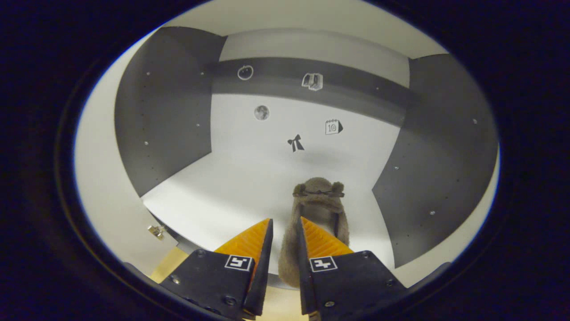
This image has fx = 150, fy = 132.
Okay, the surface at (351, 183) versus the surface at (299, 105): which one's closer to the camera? The surface at (299, 105).
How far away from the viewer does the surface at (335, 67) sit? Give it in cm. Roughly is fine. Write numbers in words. Twenty-three centimetres.
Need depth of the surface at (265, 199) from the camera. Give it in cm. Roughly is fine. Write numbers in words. Twenty-seven centimetres.
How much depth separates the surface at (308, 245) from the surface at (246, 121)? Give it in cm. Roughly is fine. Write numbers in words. Twenty-four centimetres.
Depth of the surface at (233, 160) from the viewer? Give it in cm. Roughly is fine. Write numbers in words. Thirty-nine centimetres.
